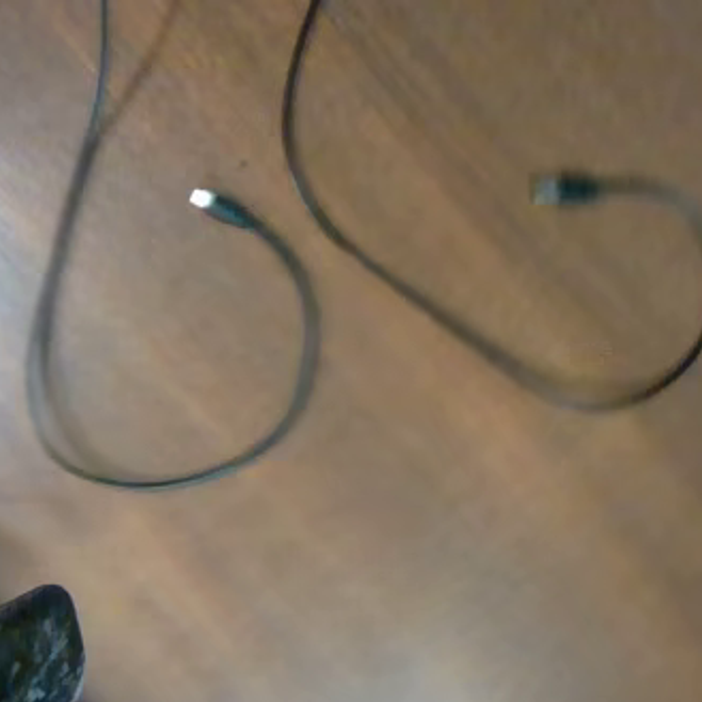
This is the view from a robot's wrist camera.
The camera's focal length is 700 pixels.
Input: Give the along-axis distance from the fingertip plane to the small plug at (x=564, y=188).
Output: About 29.6cm.
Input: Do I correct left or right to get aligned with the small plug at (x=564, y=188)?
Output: It's right for the small plug at (x=564, y=188).
